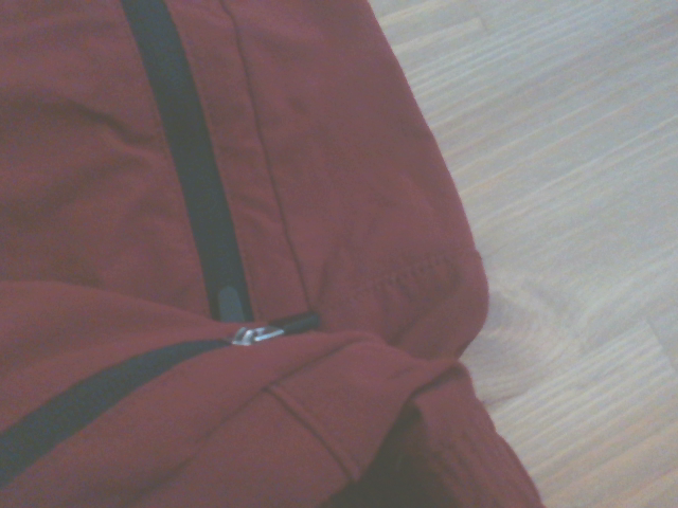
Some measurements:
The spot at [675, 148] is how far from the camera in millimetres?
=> 220
